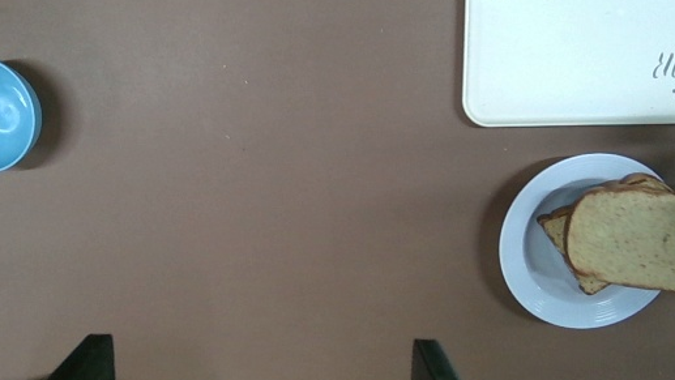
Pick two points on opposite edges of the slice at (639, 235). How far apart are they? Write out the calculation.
True span ~ 10.6 cm
Edges: (636, 286), (642, 188)
Span in pixels = sqrt((642 - 636)**2 + (286 - 188)**2) = 98 px
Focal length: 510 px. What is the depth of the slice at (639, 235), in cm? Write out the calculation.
Distance from the camera = focal length * true span / span in pixels = 510 * 10.6 / 98 = 55.2 cm
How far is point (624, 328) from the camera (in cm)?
66.1
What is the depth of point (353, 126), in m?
0.623
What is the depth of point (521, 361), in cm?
67.0
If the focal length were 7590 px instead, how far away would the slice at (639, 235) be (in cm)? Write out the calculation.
Distance from the camera = focal length * true span / span in pixels = 7590 * 10.6 / 98 = 821.0 cm
